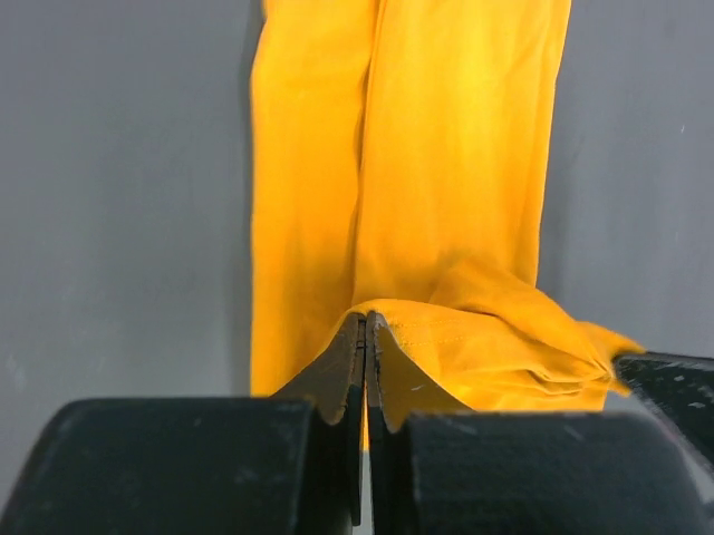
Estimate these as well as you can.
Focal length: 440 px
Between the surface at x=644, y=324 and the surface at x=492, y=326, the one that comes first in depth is the surface at x=492, y=326.
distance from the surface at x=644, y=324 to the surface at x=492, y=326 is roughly 8.2in
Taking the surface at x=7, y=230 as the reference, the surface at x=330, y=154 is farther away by 1.7in.
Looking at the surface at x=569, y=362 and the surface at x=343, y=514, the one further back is the surface at x=569, y=362.
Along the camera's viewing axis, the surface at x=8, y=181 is 6.4in out.
